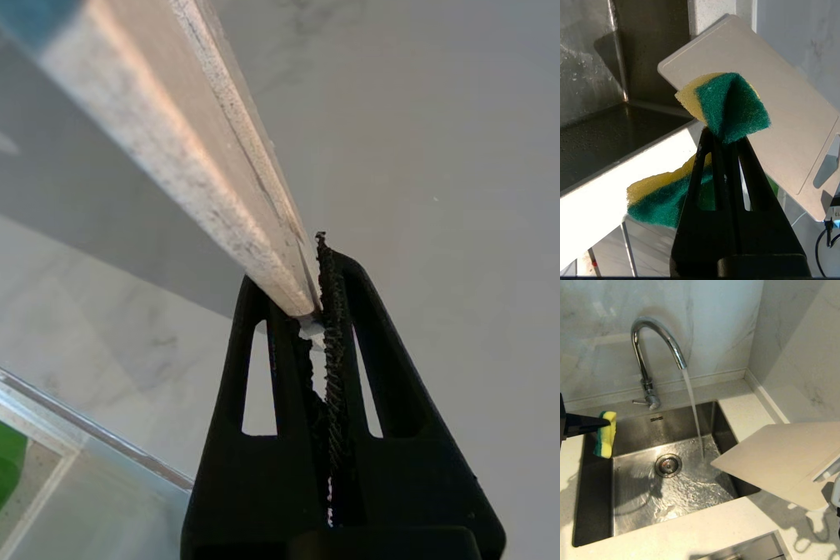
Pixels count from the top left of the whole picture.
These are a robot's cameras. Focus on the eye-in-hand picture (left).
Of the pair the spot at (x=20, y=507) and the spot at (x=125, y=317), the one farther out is the spot at (x=20, y=507).
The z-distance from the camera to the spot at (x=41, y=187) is 24 cm.
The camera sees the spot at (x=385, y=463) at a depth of 8 cm.
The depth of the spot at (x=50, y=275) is 22 cm.
